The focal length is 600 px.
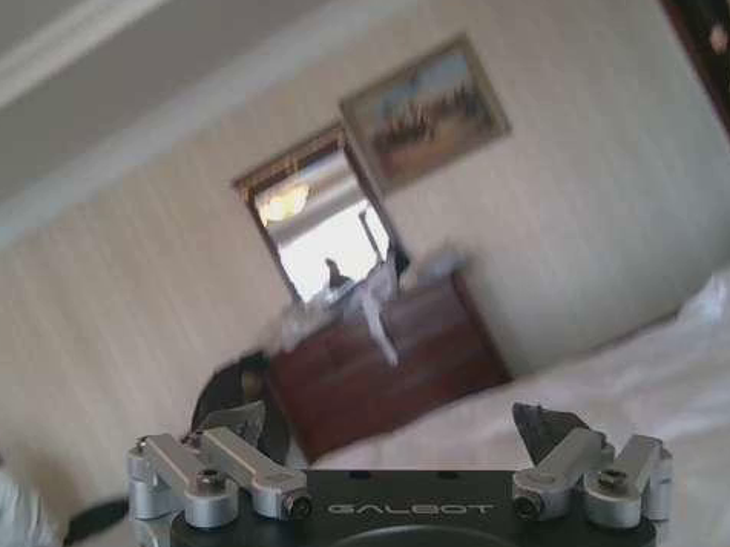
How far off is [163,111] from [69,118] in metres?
0.566

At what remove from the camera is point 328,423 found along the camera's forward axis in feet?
10.337

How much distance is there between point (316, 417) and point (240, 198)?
1.369m

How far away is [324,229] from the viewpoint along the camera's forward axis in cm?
351.8

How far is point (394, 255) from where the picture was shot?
326.0 cm

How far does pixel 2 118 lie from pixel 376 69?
6.399 feet

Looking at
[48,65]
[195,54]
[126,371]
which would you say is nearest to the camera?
[48,65]

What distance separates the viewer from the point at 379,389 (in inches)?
121.25

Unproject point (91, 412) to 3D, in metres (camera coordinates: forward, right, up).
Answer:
(3.895, -1.798, -0.918)

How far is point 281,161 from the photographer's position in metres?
3.504

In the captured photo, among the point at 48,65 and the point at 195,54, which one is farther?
the point at 195,54

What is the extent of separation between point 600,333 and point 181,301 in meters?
2.494

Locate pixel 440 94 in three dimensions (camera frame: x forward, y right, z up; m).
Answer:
(3.397, 0.426, 1.011)

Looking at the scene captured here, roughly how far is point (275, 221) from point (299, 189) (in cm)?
24.1

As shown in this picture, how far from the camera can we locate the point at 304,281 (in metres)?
3.550

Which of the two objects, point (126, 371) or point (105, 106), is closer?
point (105, 106)

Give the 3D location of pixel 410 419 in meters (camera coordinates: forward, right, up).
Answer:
(3.062, 0.229, -0.747)

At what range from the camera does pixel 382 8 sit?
3421 mm

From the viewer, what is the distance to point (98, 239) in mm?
3803

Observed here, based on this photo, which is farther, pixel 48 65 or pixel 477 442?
pixel 48 65

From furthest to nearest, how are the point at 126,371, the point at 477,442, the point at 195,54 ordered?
1. the point at 126,371
2. the point at 195,54
3. the point at 477,442

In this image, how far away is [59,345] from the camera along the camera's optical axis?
12.799 ft

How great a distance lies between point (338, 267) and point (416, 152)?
0.800m
